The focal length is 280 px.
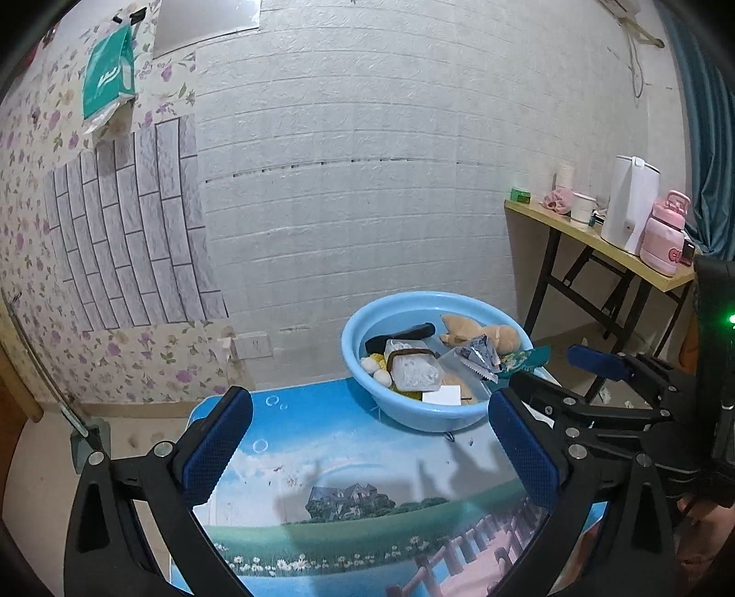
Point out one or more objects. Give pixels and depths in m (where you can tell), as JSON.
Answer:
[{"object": "wooden side table", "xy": [596, 238], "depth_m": 0.477}, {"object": "clear plastic box", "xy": [413, 369]}, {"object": "green packet", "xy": [528, 360], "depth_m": 0.288}, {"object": "white box", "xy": [442, 395], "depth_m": 0.296}, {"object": "white kettle", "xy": [630, 209]}, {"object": "pink bottle", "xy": [664, 233]}]

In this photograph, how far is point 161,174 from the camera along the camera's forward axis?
514mm

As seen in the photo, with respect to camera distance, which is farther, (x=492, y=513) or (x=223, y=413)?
(x=492, y=513)

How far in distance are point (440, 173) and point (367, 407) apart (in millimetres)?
639

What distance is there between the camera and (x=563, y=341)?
124.6 centimetres

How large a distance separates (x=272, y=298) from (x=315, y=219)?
25.7 centimetres

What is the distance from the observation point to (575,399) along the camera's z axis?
0.113m

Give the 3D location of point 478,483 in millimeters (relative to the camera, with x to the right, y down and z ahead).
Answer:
(125, 200, 258)

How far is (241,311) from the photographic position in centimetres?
77.0

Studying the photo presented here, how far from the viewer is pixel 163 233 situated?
1.948ft

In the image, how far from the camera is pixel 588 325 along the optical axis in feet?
4.232

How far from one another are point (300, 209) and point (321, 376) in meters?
0.575

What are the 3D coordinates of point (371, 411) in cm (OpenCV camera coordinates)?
(0.4, 14.1, 36.6)

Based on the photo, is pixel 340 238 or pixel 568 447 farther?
pixel 340 238

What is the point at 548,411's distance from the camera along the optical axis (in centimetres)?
12.2

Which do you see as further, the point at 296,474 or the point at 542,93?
the point at 542,93

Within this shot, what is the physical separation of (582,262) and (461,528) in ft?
2.854

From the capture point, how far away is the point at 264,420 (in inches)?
13.69
